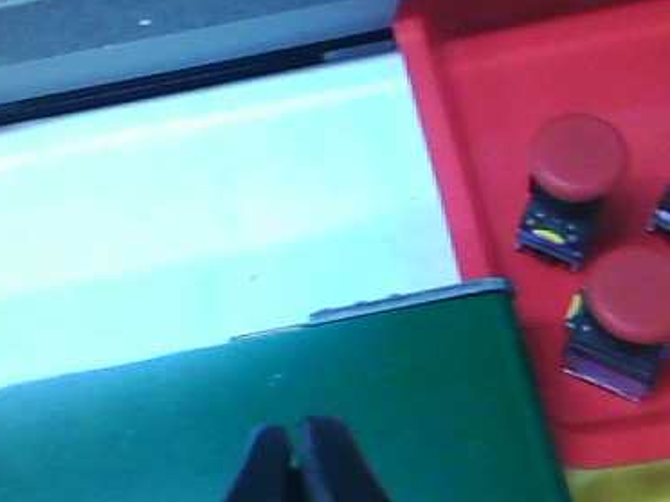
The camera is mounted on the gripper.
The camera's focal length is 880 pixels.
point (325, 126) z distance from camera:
463 millimetres
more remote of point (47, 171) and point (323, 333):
point (47, 171)
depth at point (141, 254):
441 millimetres
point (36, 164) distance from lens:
470 millimetres
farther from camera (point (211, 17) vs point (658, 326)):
point (211, 17)
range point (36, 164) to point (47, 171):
8 millimetres
